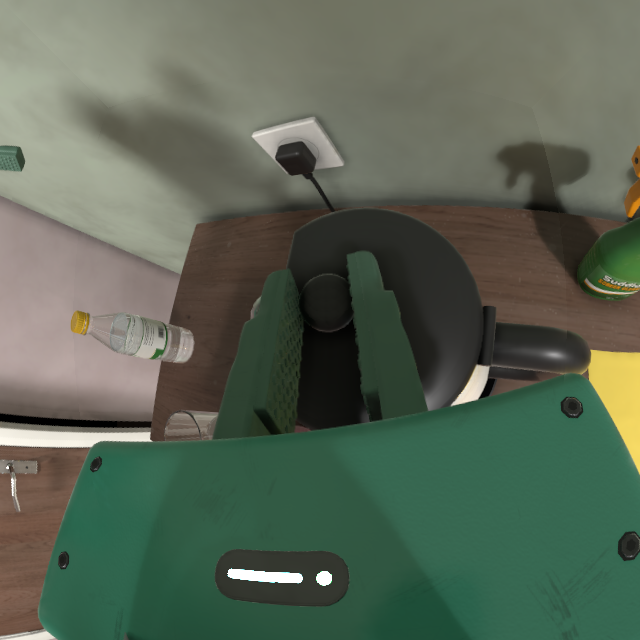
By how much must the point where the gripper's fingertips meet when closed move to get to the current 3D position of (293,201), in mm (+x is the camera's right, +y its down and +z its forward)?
(-44, -165, 333)

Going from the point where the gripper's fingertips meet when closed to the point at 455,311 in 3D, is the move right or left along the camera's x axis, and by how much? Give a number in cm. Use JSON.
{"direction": "right", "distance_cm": 5.9}

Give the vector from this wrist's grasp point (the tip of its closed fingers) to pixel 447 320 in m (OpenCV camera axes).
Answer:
(0.055, 0.025, -0.011)

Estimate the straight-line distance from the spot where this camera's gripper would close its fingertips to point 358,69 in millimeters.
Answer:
205

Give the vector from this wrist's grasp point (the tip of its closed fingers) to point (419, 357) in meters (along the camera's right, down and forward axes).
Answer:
(0.041, 0.041, -0.012)

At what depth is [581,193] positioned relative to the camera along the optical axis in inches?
10.50

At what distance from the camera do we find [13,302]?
23.18 inches

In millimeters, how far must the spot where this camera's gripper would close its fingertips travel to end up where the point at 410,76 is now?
208

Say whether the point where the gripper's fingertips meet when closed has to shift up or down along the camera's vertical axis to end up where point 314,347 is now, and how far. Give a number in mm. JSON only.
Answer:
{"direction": "down", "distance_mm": 37}

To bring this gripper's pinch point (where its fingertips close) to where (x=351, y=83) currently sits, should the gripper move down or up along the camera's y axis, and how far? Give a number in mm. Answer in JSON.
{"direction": "up", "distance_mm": 189}

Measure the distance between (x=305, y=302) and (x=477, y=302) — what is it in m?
0.08

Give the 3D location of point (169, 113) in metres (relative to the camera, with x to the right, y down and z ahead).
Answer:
(-0.178, -0.244, 0.286)

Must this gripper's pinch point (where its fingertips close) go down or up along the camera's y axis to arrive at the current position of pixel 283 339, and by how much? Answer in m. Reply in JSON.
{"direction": "down", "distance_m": 0.031}

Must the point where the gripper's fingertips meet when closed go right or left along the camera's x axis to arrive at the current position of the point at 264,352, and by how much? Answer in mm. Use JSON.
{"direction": "left", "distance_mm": 18}

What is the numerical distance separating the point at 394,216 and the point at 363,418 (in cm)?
9.9

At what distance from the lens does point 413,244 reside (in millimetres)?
143

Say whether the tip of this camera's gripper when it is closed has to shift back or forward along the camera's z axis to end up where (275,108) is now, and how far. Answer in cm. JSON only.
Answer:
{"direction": "forward", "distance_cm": 13.1}

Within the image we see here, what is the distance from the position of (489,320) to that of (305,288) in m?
0.09

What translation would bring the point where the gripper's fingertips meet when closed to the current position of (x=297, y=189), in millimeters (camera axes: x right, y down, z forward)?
(-35, -169, 295)

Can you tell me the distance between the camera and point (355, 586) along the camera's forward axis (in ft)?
0.09
